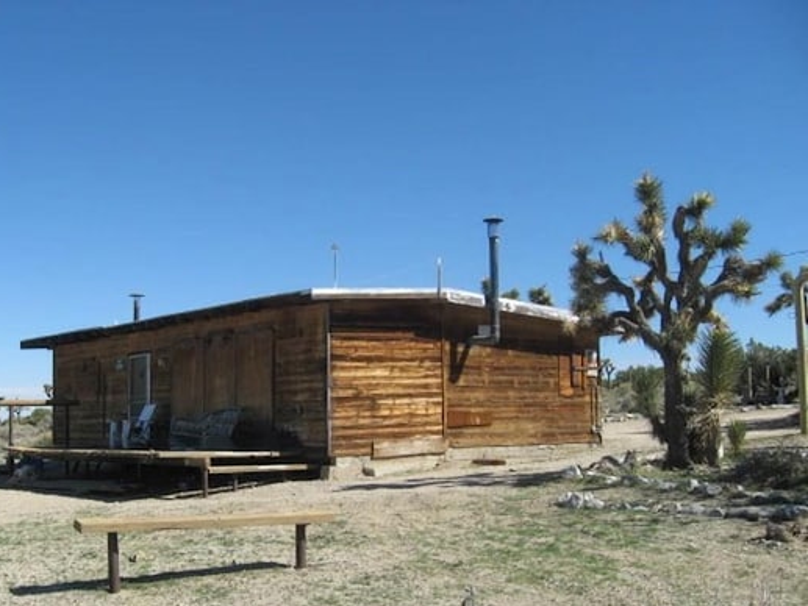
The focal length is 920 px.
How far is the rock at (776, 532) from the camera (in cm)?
805.5
